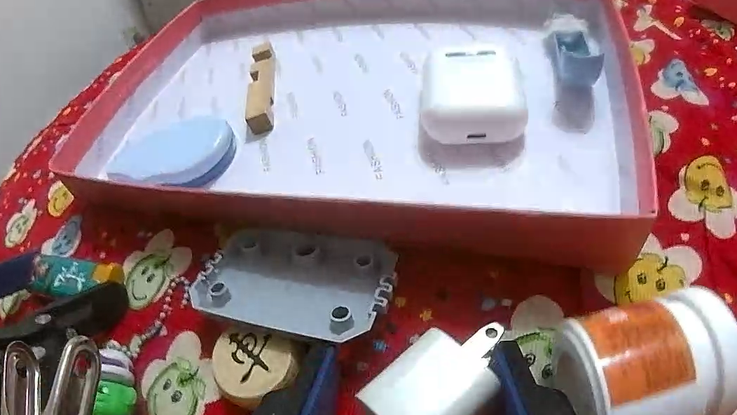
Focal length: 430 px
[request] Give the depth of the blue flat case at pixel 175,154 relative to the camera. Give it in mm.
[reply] It's about 179 mm away.
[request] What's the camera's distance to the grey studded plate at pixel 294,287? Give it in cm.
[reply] It's roughly 13.6 cm from the lens.
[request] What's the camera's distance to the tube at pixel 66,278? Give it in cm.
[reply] Maybe 15.5 cm.
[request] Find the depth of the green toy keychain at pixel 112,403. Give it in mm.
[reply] It's roughly 117 mm from the lens.
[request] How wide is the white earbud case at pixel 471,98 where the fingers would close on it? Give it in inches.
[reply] It measures about 1.6 in.
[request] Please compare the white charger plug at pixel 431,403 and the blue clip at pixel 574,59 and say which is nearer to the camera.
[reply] The white charger plug is in front.
